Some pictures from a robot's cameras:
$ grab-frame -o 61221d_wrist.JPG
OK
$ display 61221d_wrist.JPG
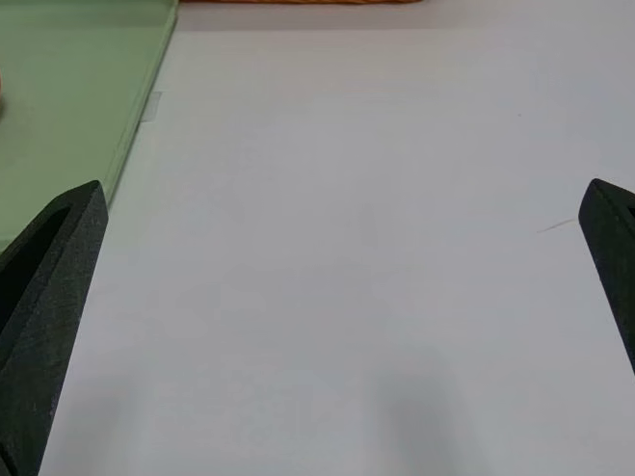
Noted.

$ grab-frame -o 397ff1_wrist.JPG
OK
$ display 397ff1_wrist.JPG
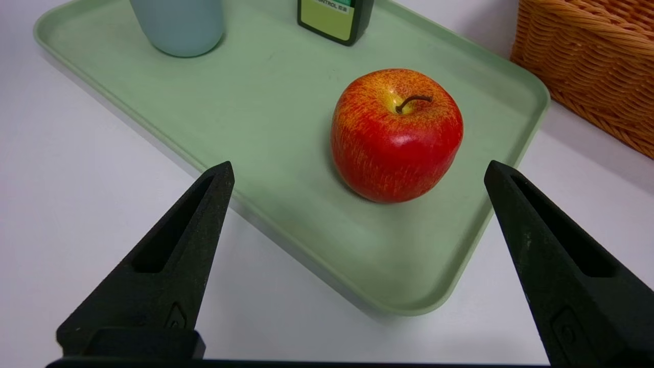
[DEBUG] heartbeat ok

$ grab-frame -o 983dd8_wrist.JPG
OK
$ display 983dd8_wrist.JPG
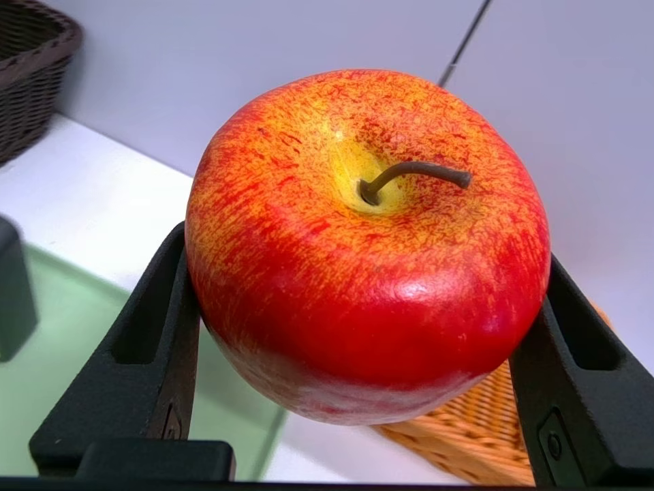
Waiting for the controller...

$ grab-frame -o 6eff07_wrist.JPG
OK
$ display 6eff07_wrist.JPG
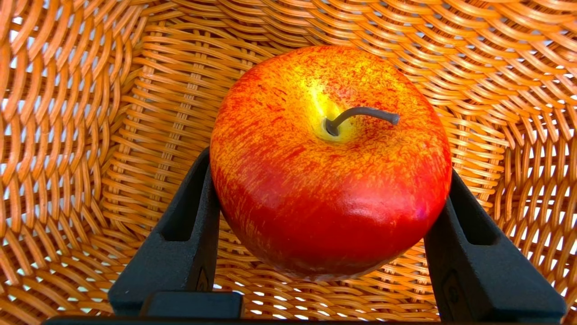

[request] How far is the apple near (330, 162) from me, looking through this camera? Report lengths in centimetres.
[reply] 7.4 cm.
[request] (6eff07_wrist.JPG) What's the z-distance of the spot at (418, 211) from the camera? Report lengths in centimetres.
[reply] 7.4 cm.
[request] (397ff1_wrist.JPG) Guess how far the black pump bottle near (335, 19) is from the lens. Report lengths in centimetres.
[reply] 29.3 cm.
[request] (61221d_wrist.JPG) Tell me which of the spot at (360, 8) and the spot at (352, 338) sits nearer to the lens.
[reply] The spot at (352, 338).
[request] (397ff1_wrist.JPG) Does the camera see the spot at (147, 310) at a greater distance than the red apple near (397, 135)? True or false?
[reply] False.
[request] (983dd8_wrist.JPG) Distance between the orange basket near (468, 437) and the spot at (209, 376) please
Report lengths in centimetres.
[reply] 17.5 cm.
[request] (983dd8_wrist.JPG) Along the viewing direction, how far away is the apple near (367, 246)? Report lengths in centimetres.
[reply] 7.3 cm.
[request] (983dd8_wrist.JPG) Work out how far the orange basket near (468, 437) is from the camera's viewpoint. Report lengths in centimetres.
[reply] 25.4 cm.
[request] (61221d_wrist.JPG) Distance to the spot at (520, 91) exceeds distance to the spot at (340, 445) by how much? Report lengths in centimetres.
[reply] 15.2 cm.
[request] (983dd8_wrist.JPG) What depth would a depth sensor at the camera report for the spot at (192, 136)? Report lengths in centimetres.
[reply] 42.6 cm.
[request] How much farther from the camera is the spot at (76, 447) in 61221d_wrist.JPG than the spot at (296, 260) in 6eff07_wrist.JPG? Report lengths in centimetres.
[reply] 12.1 cm.
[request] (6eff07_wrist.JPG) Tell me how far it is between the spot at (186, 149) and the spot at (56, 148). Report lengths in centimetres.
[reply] 5.8 cm.
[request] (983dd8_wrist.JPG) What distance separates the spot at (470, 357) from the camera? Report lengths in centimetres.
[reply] 7.2 cm.
